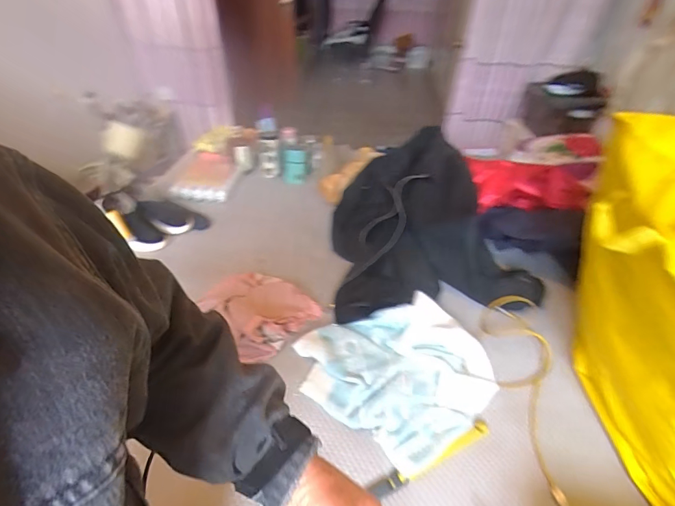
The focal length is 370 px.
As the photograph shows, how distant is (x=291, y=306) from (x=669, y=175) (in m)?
0.806

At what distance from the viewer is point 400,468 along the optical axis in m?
0.702

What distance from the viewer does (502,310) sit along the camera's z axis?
1.022 m

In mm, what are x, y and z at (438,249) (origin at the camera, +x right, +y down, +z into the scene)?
(297, -11, 1096)

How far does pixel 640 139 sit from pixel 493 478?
2.142 ft

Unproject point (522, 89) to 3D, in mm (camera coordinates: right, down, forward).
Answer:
(1079, -950, 2169)

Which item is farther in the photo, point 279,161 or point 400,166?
point 279,161

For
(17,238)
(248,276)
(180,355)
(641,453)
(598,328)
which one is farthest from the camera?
(248,276)

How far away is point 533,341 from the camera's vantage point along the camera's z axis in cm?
88.7

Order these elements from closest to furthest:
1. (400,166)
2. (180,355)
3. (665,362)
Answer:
1. (180,355)
2. (665,362)
3. (400,166)

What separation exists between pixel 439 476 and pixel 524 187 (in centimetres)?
84.6

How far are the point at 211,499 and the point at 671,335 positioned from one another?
2.621ft

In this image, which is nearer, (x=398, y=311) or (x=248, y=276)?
(x=398, y=311)

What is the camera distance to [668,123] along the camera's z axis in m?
0.647

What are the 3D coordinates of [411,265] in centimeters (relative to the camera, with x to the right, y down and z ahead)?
(21.6, 3.5, 108.3)

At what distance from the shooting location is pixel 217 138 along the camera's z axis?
1737 millimetres

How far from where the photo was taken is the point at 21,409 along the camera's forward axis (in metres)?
0.138

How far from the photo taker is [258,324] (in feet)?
2.887

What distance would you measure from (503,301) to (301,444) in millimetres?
851

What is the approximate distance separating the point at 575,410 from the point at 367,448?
17.89 inches

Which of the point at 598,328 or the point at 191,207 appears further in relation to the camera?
the point at 191,207

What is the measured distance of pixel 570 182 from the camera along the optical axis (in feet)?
3.582

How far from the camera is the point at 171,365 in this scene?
0.301 meters
